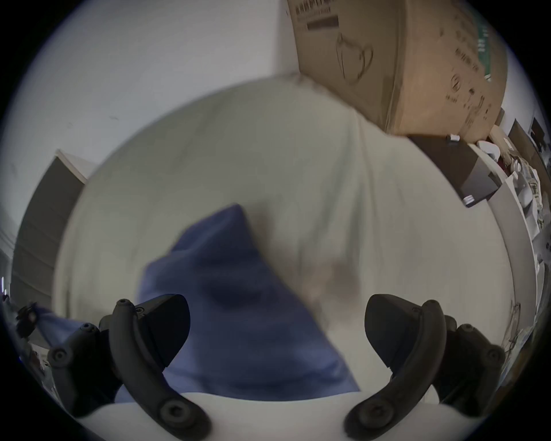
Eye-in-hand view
<question>Find the depth of pixel (313, 201). Round it.</question>
<answer>Roughly 15 cm</answer>
<question>Estimate, in the real 3D scene, the distance from pixel (351, 355) to pixel (142, 254). Round it.</question>
<answer>Roughly 23 cm</answer>
<question>Which one is more in the foreground, pixel (278, 188) or pixel (351, 263)?</question>
<answer>Pixel (351, 263)</answer>
<question>So how much further back is pixel (413, 170) than pixel (351, 355), then? Round it.</question>
<answer>Roughly 7 cm</answer>
<question>Estimate, in the real 3D scene, the distance from pixel (278, 188) to pixel (413, 170). Round it.</question>
<answer>Roughly 17 cm</answer>
<question>Checking: how far is pixel (313, 201) from pixel (150, 194)? Round it.</question>
<answer>Roughly 24 cm</answer>
<question>pixel (142, 254) further from lens than pixel (150, 194)
Answer yes or no.</question>
<answer>No</answer>
